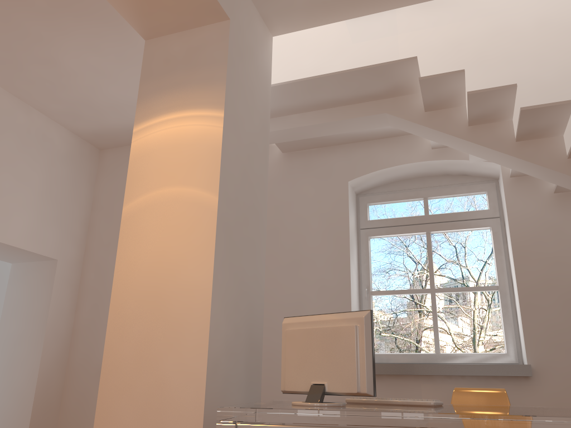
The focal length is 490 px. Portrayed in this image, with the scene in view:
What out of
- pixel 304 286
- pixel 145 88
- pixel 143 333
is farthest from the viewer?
pixel 304 286

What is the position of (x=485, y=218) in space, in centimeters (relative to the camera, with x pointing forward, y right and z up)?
(438, 177, -4)

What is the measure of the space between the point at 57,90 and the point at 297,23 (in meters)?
2.42

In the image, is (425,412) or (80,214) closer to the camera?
(425,412)

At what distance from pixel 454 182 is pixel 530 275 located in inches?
44.9

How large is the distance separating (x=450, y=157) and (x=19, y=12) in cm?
361

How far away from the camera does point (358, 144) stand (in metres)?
4.67

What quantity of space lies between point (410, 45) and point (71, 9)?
303 centimetres

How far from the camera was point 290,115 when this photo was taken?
422 cm

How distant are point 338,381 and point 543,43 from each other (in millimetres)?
3709

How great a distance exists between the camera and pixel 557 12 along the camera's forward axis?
14.4ft

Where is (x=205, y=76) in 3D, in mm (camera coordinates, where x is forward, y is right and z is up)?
(3019, -488, 843)

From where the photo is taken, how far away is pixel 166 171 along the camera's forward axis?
289cm

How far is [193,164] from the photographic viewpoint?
9.30 feet

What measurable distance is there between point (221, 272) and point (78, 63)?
2.65 meters

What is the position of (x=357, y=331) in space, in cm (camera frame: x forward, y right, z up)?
(223, 33, -53)

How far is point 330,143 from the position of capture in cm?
471

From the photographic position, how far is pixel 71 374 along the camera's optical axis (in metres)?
4.96

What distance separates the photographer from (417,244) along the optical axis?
6.28 meters

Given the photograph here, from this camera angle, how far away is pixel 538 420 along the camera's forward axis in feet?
5.62

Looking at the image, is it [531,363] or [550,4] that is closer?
[531,363]

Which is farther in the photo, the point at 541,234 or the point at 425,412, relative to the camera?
the point at 541,234

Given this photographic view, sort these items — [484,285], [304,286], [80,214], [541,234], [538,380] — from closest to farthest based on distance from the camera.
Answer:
[538,380] < [541,234] < [304,286] < [80,214] < [484,285]
